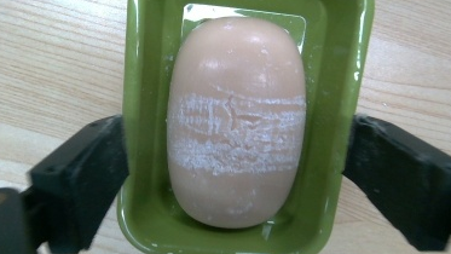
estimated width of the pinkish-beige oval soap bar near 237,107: 4.7 cm
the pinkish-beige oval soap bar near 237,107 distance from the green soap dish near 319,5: 5.6 cm
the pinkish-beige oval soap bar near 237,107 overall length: 7.8 cm
